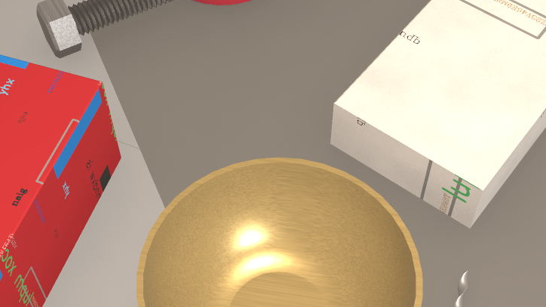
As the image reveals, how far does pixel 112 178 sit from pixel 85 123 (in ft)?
0.198

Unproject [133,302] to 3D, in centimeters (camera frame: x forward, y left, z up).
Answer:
(44.0, 7.0, -7.4)

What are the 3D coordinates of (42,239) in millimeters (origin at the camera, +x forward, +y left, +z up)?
(417, 109, -41)

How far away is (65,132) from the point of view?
0.418 meters

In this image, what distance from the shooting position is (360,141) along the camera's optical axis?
474 millimetres

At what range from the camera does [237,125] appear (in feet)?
1.652

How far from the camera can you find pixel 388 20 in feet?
1.806

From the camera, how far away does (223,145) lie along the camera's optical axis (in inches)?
19.51

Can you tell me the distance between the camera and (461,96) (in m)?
0.467

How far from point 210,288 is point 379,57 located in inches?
6.11

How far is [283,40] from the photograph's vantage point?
0.541 meters

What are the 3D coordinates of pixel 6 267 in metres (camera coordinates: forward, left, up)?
(0.388, 0.117, -0.050)

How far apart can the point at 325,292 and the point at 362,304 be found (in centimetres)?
2.0

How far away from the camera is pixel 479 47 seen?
486 mm

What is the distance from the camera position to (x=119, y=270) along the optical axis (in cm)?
45.0

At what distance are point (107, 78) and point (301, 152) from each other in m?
0.126

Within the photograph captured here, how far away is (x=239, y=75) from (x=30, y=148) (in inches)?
6.03
